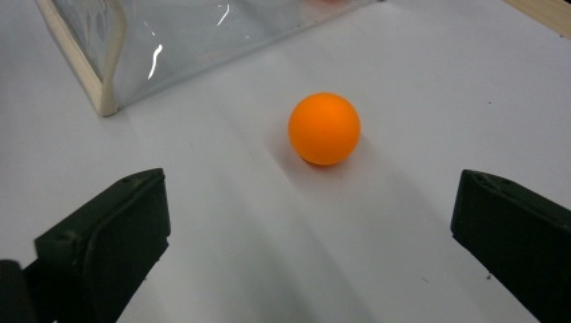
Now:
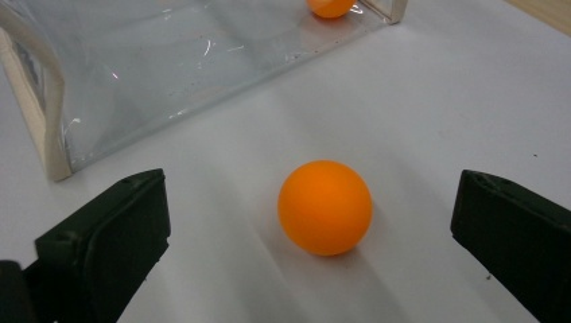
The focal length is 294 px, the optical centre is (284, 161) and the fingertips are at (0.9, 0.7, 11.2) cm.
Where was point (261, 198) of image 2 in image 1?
[272, 125]
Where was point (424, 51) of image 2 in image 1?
[406, 24]
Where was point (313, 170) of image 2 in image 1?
[316, 99]
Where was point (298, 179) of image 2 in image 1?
[305, 105]
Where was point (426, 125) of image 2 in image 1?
[405, 80]
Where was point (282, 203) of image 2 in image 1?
[291, 123]
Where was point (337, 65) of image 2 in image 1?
[332, 32]
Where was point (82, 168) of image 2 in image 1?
[125, 107]
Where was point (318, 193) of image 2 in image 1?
[321, 112]
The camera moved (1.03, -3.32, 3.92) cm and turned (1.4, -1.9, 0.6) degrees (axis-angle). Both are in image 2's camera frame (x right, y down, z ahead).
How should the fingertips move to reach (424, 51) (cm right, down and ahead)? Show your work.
Match in image 1: (406, 24)
Lens distortion: small
Without the rotation = (406, 24) rotated by (-1.4, 1.9, -0.6) degrees = (415, 29)
Disparity in y = 29 - 51 = -22 px
Pixels from centre = 29 - 161 = -132 px
Depth = (focal length × move down - pixels from centre × move ahead) / disparity = (294 × (-3.32) - (-132) × 3.92) / (-22) = (-976.08 - (-517.44)) / (-22) = -458.64 / (-22) = 20.8 cm
Right of the camera = (x - centre x) × depth / focal length = (424 - 284) × 20.8 / 294 = 9.9 cm
Down from the camera = (y - centre y) × depth / focal length = (51 - 161) × 20.8 / 294 = -7.8 cm
From the fingertips = (right, down, depth) - fingertips = (9.9, -7.8, 20.8) - (0.9, 0.7, 11.2) = (9.0, -8.5, 9.6) cm
Is that point where the fingertips would close? no
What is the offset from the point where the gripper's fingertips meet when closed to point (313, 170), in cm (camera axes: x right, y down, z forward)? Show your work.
Match in image 1: (316, 99)
Lens distortion: small
Without the rotation = (316, 99) rotated by (-1.4, 1.9, -0.6) degrees = (325, 106)
Disparity in y = 106 - 170 = -64 px
Pixels from centre = 106 - 161 = -55 px
Depth = (focal length × move down - pixels from centre × move ahead) / disparity = (294 × (-3.32) - (-55) × 3.92) / (-64) = (-976.08 - (-215.6)) / (-64) = -760.48 / (-64) = 11.9 cm
Right of the camera = (x - centre x) × depth / focal length = (313 - 284) × 11.9 / 294 = 1.2 cm
Down from the camera = (y - centre y) × depth / focal length = (170 - 161) × 11.9 / 294 = 0.4 cm
From the fingertips = (right, down, depth) - fingertips = (1.2, 0.4, 11.9) - (0.9, 0.7, 11.2) = (0.3, -0.3, 0.7) cm
Is that point where the fingertips would close? maybe
